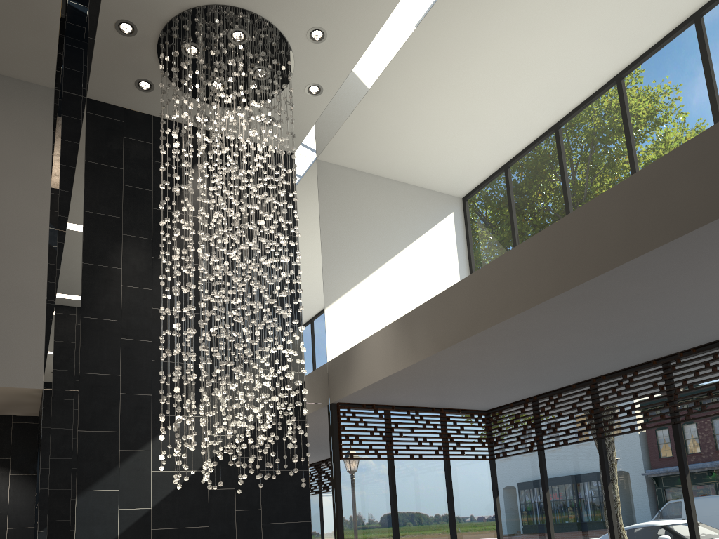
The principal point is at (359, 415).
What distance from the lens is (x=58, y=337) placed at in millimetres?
5710

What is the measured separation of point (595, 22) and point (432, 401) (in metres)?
4.08

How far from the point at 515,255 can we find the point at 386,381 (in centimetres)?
206

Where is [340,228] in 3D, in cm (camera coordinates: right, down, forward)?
(-24, -232, 754)

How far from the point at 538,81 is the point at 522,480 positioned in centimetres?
448

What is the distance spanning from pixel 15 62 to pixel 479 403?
6.02 metres

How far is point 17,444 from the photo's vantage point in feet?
21.4

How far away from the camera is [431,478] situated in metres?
7.46

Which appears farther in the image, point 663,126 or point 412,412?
point 412,412

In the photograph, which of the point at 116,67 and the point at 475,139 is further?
the point at 475,139

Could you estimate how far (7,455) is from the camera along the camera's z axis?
21.1 ft

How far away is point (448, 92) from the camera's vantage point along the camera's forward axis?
655 cm

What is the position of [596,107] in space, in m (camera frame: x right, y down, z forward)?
(2.62, -3.40, 6.69)

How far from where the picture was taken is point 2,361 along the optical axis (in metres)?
5.44

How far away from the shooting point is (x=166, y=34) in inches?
219

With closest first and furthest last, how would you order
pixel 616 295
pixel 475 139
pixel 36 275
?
pixel 616 295 < pixel 36 275 < pixel 475 139

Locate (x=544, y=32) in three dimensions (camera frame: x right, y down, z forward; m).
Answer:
(1.78, -3.68, 5.83)

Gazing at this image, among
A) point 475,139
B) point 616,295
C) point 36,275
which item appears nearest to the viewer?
point 616,295

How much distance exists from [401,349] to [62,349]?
3.19m

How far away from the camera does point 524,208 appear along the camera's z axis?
761cm

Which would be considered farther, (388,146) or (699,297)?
(388,146)

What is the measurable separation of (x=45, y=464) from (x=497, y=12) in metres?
5.83

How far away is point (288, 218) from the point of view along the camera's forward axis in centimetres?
720
